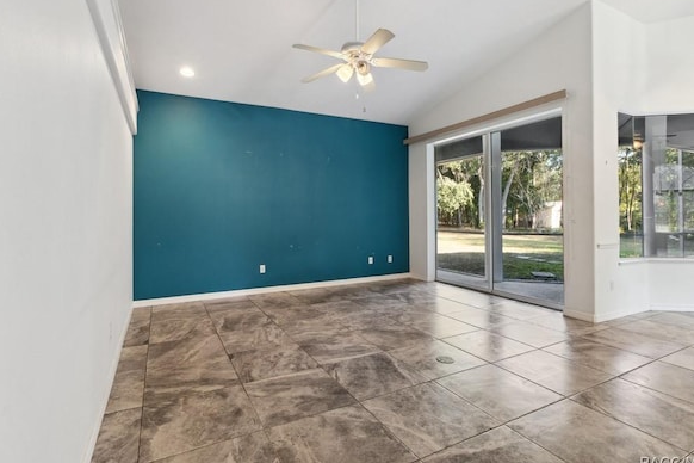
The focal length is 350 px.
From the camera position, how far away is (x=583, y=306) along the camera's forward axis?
13.8 feet

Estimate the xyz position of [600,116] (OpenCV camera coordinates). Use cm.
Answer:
(295, -134, 405)

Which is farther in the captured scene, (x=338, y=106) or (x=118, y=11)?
(x=338, y=106)

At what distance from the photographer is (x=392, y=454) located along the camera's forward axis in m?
1.92

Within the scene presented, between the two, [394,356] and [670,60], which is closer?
[394,356]

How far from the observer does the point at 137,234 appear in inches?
193

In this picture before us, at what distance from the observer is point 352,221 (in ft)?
21.4

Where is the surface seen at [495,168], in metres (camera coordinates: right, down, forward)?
(2.34, -0.99, 5.50)

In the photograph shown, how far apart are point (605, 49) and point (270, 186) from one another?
15.8ft

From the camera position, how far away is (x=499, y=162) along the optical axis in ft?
18.0

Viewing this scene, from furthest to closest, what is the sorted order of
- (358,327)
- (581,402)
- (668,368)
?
1. (358,327)
2. (668,368)
3. (581,402)

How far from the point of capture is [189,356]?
323cm

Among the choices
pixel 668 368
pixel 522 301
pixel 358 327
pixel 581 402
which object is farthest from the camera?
pixel 522 301

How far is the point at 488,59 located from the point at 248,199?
13.5ft

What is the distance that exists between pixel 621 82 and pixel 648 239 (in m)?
2.08

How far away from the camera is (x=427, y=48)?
452 centimetres

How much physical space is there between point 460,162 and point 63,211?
18.9 ft

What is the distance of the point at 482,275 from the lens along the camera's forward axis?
590 centimetres

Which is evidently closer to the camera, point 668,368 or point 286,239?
point 668,368

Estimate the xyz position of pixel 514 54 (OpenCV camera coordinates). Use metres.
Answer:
(2.32, -2.45, 4.78)

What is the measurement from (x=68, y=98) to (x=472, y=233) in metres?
5.55

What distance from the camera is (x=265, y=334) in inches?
150

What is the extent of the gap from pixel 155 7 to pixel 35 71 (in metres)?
2.85
